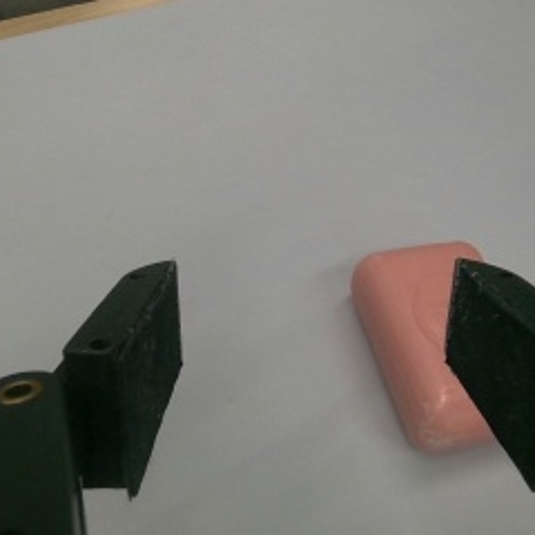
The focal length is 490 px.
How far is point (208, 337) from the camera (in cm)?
19.8
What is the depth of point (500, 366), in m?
0.082
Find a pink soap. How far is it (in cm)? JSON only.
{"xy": [402, 284], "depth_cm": 18.5}
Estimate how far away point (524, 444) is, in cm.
7.6
